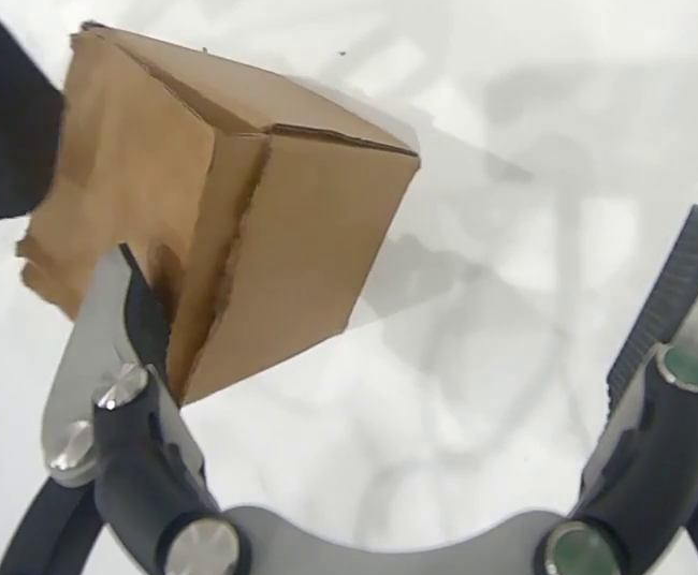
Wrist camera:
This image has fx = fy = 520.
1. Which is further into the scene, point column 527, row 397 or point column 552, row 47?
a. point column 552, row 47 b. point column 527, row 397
b. point column 527, row 397
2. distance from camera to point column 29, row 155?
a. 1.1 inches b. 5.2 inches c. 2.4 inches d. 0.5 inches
b. 5.2 inches
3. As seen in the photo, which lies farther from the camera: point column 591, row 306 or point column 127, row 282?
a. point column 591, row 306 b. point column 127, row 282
a. point column 591, row 306
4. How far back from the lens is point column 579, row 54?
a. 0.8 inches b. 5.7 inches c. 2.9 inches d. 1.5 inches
b. 5.7 inches
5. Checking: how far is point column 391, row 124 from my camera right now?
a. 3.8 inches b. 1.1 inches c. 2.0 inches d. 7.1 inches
d. 7.1 inches
